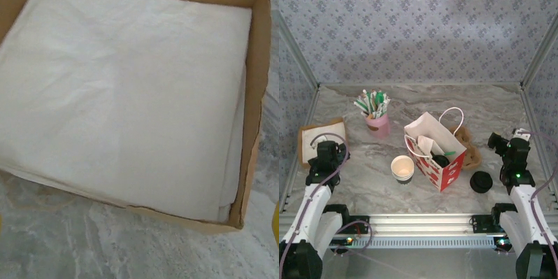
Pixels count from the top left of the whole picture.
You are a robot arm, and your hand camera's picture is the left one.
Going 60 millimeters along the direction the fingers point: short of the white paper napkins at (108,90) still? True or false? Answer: True.
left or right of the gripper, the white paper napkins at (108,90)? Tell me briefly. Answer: Left, judging by the image.
